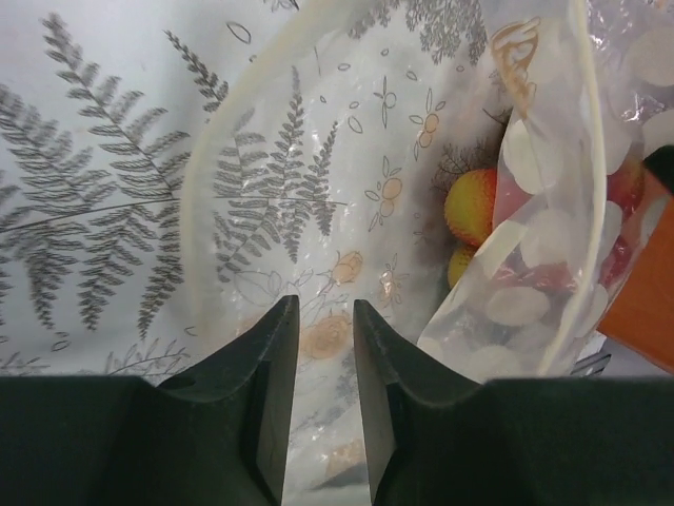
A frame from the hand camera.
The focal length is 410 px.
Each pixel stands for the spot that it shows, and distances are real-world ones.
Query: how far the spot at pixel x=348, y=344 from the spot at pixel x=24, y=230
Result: 16.0 centimeters.
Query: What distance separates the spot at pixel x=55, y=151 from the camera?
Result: 11.2 centimeters.
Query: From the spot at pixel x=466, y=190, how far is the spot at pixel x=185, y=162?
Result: 13.7 centimeters.
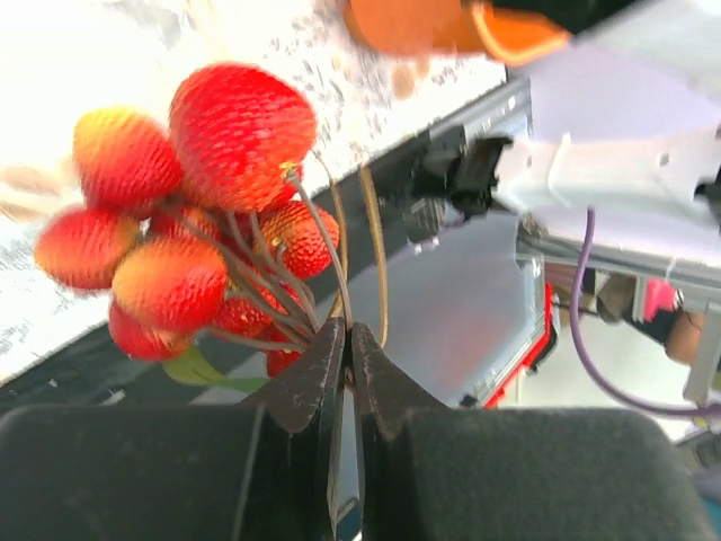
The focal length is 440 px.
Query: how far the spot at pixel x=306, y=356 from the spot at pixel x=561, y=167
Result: 37.6 centimeters.
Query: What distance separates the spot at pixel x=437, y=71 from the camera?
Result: 56.8 centimeters.
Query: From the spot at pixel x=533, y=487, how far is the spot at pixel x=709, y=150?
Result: 38.6 centimeters.
